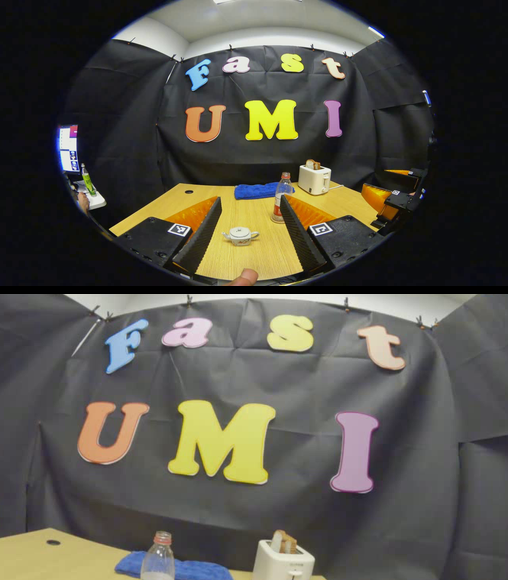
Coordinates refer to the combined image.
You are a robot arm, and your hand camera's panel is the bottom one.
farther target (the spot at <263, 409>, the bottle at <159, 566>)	The spot at <263, 409>
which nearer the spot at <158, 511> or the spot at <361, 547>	The spot at <361, 547>
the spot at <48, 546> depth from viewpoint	0.533 m
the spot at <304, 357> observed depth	0.928 m
